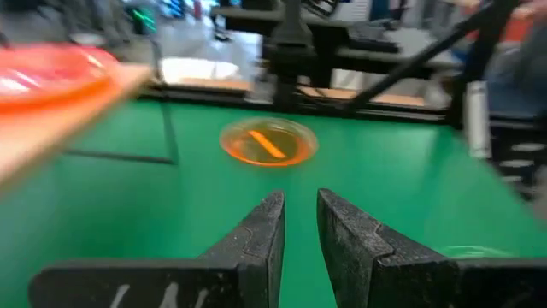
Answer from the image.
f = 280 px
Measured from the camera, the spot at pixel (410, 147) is 19.8 inches away.
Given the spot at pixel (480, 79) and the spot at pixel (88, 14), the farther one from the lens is the spot at pixel (88, 14).
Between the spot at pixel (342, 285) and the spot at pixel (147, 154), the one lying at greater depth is the spot at pixel (147, 154).
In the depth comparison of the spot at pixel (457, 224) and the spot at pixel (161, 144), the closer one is the spot at pixel (457, 224).
